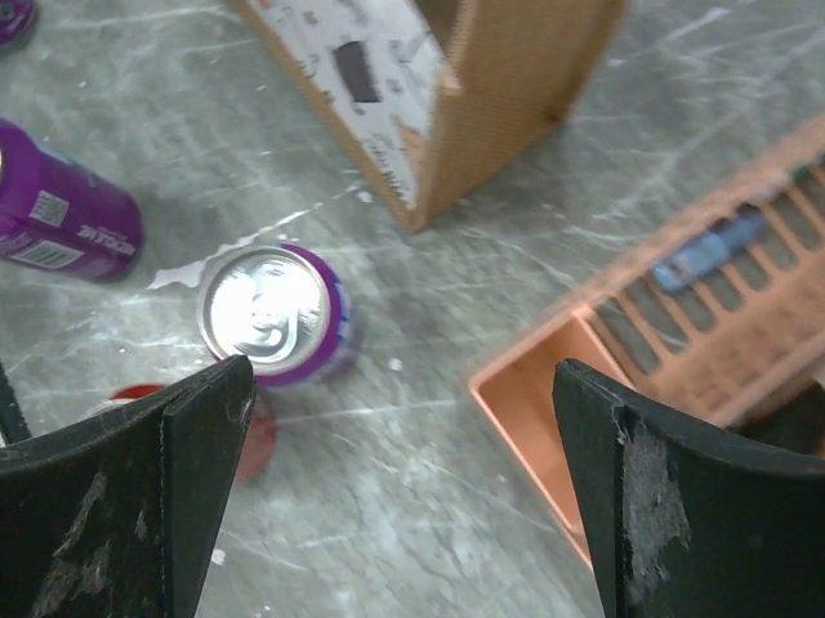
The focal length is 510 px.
the purple can at (271, 316) offset from gripper (L/R) (inches; count right as positive) = -2.4
jaw tips to the purple can at (271, 316) forward along the gripper's pointing direction (inches) = 1.9
